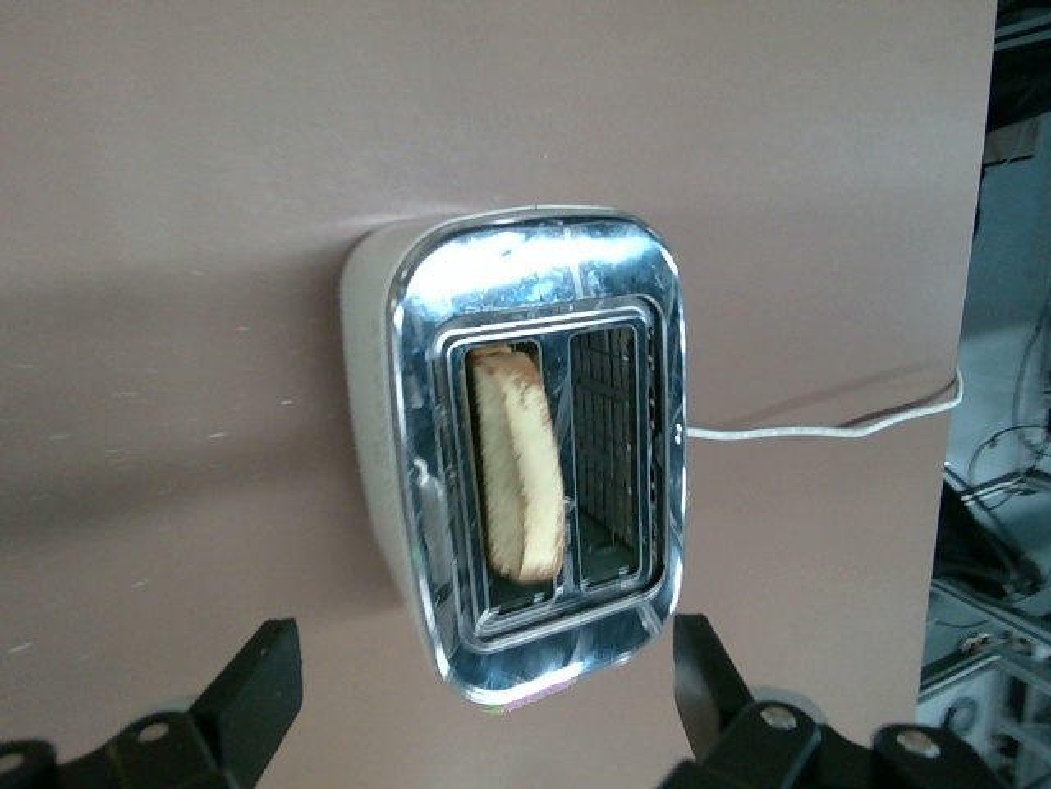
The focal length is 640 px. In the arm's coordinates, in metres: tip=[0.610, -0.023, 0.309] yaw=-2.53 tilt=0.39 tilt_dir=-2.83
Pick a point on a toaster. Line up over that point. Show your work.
Toaster: pixel (567, 286)
Going straight down, the gripper lands at: (392, 466)
Error right in the picture ≈ 0.082 m
Error up in the picture ≈ 0.078 m
Picture right, in the arm's axes = (cos(yaw), sin(yaw)) = (cos(-2.53), sin(-2.53)) = (-0.819, -0.574)
Picture up, in the arm's axes = (-sin(yaw), cos(yaw)) = (0.574, -0.819)
Move = error right × picture right + error up × picture up = 0.082 × (-0.819, -0.574) + 0.078 × (0.574, -0.819) = (-0.022, -0.111) m
Target = tip + move = (0.610, -0.023) + (-0.022, -0.111) = (0.588, -0.134) m
Distance to move = √((-0.022)² + (-0.111)²) = 0.113 m
Lined up already (within 0.02 m)? 0.113 ≥ 0.02, so no
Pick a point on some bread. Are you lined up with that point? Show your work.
Bread: pixel (523, 492)
Going straight down, the gripper lands at: (392, 466)
Error right in the picture ≈ 0.054 m
Error up in the picture ≈ -0.011 m
Picture right, in the arm's axes = (cos(yaw), sin(yaw)) = (cos(-2.53), sin(-2.53)) = (-0.819, -0.574)
Picture up, in the arm's axes = (-sin(yaw), cos(yaw)) = (0.574, -0.819)
Move = error right × picture right + error up × picture up = 0.054 × (-0.819, -0.574) + (-0.011) × (0.574, -0.819) = (-0.051, -0.022) m
Target = tip + move = (0.610, -0.023) + (-0.051, -0.022) = (0.559, -0.045) m
Distance to move = √((-0.051)² + (-0.022)²) = 0.056 m
Lined up (within 0.02 m)? 0.056 ≥ 0.02, so no
